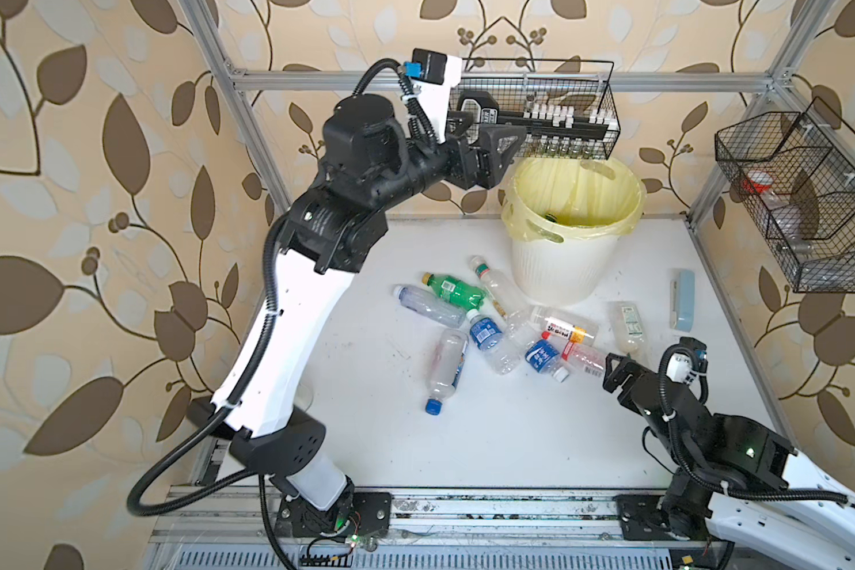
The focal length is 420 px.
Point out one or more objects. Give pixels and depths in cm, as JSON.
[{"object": "yellow bin liner bag", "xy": [557, 200], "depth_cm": 106.0}, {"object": "white ribbed waste bin", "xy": [562, 273], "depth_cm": 92.9}, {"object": "clear bottle green red neck", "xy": [499, 291], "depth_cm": 102.6}]
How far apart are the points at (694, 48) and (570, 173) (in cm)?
35.3
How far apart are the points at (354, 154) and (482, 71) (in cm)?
63.6
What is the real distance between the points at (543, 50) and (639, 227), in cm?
42.3
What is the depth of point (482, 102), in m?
0.810
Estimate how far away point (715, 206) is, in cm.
118.7
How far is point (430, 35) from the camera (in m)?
0.869
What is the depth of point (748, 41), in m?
0.878
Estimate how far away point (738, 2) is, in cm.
82.1
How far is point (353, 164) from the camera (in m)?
0.392
